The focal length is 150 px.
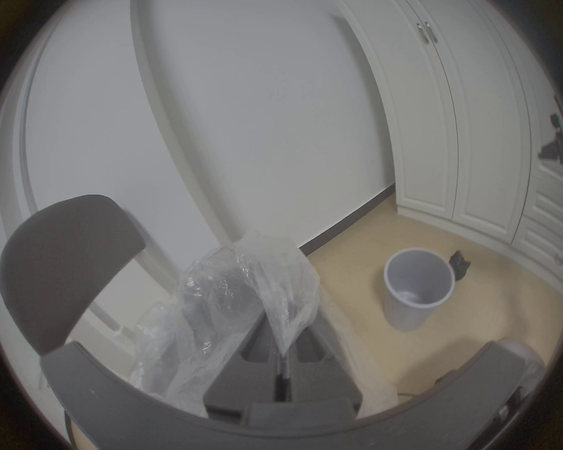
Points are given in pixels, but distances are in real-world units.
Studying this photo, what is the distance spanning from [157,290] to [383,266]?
0.95 m

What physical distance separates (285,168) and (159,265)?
0.67m

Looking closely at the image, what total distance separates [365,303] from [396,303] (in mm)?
245

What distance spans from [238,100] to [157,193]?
0.54m

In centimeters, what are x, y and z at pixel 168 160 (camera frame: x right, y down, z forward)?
(-29.0, -16.7, 31.5)

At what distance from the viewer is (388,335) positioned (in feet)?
1.34

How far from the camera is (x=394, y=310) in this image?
0.38 meters

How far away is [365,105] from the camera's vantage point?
0.80 m

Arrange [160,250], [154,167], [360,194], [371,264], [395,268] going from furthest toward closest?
[360,194], [371,264], [395,268], [160,250], [154,167]

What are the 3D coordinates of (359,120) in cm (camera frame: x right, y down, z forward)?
(52.8, -70.5, 82.2)

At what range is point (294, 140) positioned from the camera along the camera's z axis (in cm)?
71.0

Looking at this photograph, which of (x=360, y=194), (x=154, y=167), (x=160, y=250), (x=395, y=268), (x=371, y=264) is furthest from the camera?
(x=360, y=194)

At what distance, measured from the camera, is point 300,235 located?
2.986ft

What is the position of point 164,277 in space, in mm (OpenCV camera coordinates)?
(-355, 158, 375)

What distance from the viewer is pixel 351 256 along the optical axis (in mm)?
826

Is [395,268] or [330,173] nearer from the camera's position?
[395,268]

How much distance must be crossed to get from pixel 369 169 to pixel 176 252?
48.70 inches

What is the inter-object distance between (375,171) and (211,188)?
1138mm

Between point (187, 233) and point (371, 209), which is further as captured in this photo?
point (371, 209)

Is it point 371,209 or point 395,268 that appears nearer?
point 395,268

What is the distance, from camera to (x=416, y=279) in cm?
44.5

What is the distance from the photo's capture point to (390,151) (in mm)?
1031

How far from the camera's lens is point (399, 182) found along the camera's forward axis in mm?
815
